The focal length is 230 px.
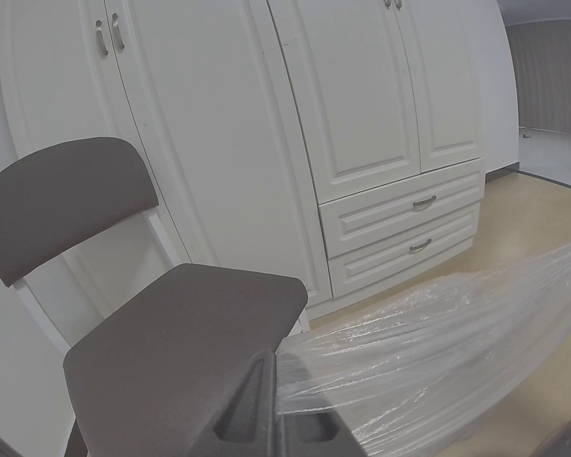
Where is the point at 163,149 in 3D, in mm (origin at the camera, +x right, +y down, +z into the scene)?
(-298, -197, 494)

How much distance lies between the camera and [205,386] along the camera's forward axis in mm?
210

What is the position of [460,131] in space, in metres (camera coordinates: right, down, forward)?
(0.657, -0.369, 0.686)

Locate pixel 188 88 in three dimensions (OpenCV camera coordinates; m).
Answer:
(-0.226, -0.337, 0.460)

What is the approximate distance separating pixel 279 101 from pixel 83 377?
692 mm

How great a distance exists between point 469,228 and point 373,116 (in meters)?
0.721

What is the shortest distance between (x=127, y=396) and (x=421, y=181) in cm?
90.8

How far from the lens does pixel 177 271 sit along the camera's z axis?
1.595 ft

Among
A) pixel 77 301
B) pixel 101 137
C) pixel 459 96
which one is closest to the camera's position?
pixel 101 137

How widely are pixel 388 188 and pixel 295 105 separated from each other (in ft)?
1.241

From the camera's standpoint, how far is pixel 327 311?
2.712 feet

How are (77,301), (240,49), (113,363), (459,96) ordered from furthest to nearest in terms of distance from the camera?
(459,96)
(77,301)
(240,49)
(113,363)

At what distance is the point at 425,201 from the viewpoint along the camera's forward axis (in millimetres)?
720

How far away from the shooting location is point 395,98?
1.941 ft

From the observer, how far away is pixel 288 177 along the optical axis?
1.967 feet

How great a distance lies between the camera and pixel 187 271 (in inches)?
18.96

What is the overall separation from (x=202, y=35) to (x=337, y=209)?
1.922 ft

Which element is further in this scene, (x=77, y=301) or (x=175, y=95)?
(x=77, y=301)

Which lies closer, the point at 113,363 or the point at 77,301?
the point at 113,363

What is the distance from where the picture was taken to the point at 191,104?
476 mm

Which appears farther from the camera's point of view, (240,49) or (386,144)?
(386,144)

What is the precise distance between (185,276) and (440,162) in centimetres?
88.9

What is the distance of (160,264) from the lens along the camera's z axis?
588 mm
